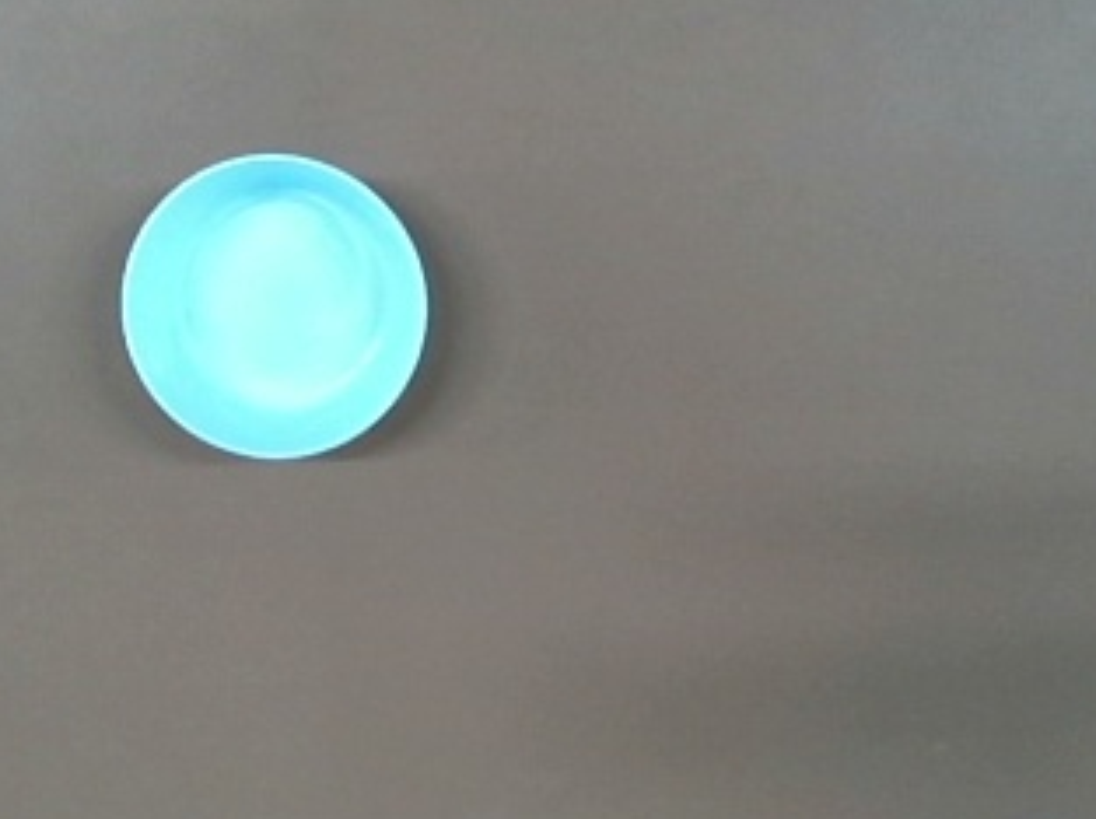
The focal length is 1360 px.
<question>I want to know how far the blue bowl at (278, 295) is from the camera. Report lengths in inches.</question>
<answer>I'd estimate 22.4 inches.</answer>
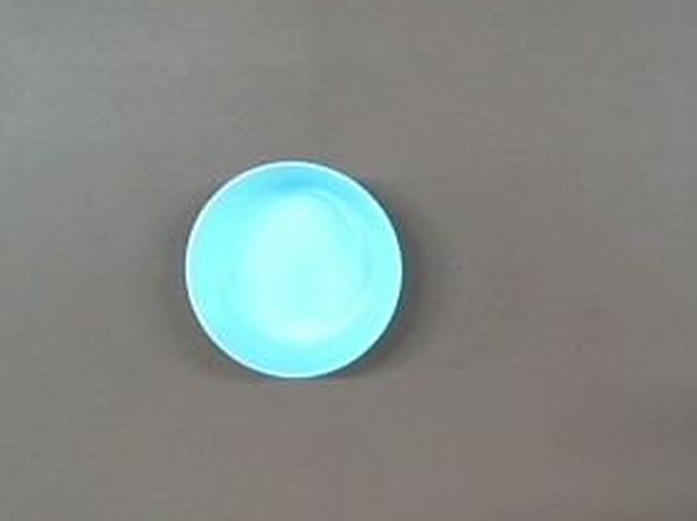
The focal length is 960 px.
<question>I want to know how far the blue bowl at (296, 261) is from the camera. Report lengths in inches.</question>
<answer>I'd estimate 22.4 inches.</answer>
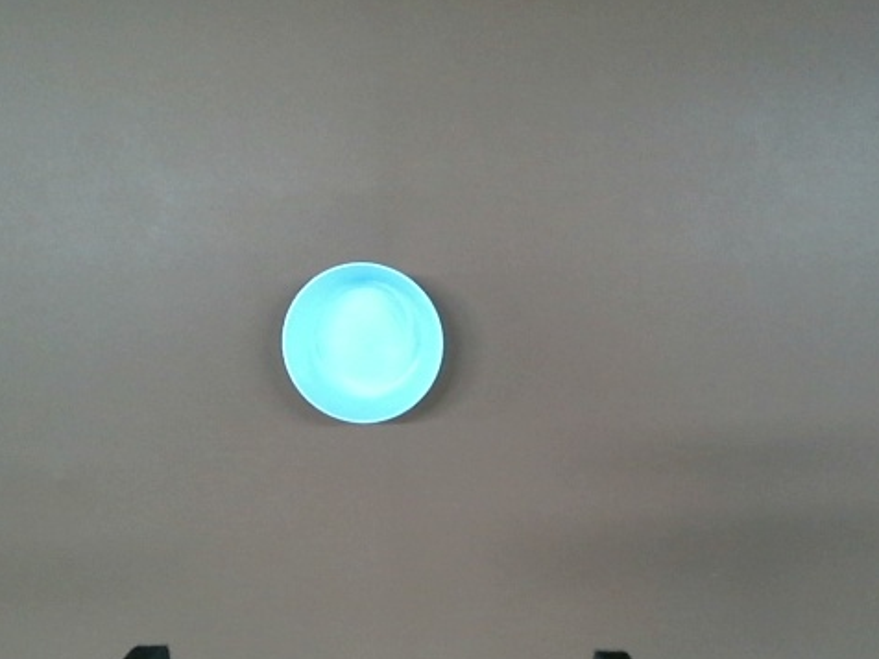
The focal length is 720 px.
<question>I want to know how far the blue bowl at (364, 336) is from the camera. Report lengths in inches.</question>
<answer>I'd estimate 22.4 inches.</answer>
